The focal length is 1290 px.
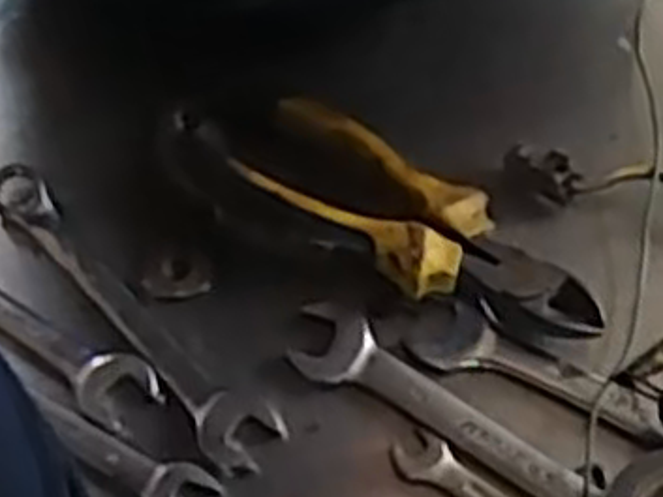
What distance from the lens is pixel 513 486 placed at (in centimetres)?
41.4

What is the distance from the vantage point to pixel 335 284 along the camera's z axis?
448 mm

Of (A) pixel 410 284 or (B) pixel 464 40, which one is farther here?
(B) pixel 464 40

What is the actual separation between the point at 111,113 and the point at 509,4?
0.518 ft

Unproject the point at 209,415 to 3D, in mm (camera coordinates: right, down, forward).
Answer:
(-41, 56, 435)

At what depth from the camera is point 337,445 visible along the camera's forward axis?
1.421ft

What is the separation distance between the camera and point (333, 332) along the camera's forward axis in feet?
1.45

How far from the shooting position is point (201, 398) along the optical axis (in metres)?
0.44

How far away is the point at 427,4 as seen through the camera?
0.51 m

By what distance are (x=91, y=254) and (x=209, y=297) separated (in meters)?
0.05

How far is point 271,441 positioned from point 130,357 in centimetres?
5.7

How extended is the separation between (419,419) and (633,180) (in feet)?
0.38

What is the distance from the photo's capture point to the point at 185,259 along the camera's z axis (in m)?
0.46

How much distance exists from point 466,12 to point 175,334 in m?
0.17

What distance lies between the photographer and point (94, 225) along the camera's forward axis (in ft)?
1.54

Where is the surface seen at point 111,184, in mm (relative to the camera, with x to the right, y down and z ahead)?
(-79, -23, 477)

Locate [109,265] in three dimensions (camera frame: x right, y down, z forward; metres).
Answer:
(-0.078, 0.006, 0.464)

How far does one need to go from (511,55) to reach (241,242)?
13.0cm

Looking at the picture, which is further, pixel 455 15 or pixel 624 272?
pixel 455 15

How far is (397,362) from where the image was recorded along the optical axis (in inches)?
17.16

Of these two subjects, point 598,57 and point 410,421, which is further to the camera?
point 598,57
